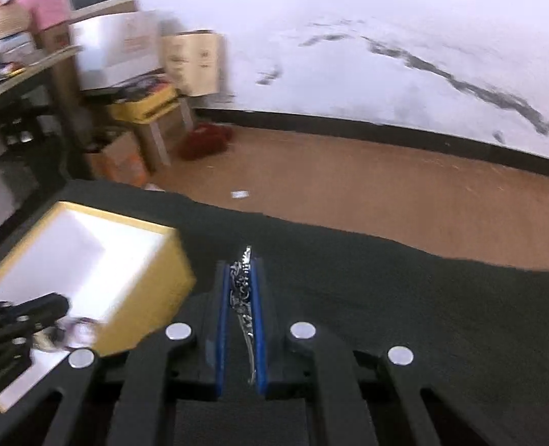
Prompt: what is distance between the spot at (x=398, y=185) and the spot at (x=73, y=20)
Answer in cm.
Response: 173.4cm

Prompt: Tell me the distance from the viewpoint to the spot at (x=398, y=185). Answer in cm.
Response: 127.2cm

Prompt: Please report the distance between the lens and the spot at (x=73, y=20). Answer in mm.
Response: 1047mm

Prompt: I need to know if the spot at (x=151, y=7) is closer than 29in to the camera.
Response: No

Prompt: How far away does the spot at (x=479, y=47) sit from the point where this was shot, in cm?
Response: 99.3cm

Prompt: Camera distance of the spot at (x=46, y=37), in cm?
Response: 94.8cm

